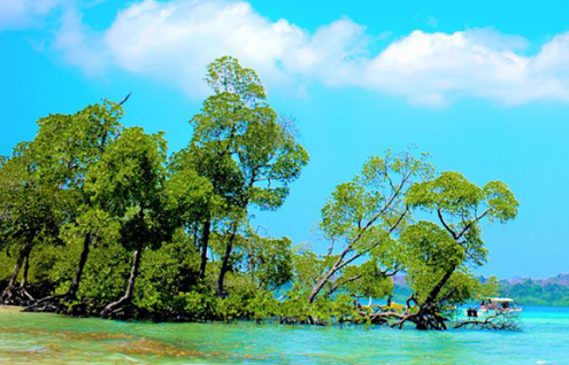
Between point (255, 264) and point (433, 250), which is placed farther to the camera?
point (255, 264)

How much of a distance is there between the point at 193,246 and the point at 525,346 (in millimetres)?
18051

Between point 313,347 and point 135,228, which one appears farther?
point 135,228

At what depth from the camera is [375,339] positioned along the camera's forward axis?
79.4 ft

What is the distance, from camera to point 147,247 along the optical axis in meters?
30.4

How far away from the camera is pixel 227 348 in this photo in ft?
59.1

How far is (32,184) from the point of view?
108 ft

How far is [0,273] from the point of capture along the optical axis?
42.0 m

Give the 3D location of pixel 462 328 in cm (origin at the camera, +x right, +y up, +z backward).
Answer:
(1125, -926, -3579)

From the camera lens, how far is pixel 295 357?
53.8 ft

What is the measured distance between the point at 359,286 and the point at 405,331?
13.9ft

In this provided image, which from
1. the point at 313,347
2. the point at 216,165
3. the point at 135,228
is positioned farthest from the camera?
the point at 216,165

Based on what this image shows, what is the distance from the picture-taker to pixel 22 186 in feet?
107

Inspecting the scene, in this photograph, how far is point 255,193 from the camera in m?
33.8

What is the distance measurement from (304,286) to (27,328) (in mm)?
18084

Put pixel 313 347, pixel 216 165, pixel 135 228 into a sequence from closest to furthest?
pixel 313 347 < pixel 135 228 < pixel 216 165

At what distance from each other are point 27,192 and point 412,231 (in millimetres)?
21820

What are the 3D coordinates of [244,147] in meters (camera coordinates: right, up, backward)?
(-2.38, 2.06, -33.65)

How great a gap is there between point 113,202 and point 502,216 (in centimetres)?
2024

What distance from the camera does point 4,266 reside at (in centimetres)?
4229

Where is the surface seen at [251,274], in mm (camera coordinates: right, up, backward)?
(-2153, -5973, -36609)

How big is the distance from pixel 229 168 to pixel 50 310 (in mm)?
12659
